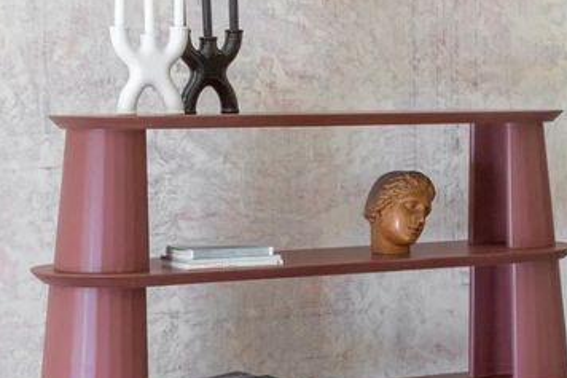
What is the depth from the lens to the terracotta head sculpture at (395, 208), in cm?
475.0
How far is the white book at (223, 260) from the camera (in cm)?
440.2
